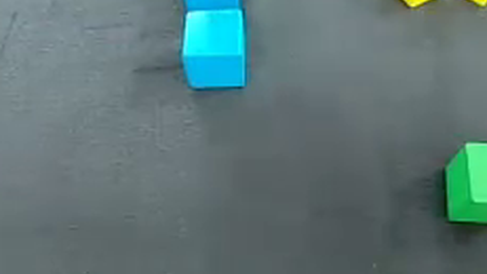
The camera sees the blue cube seen at 211,34 at a depth of 22.4 centimetres.
The real width of the blue cube seen at 211,34 is roughly 3.1 centimetres.
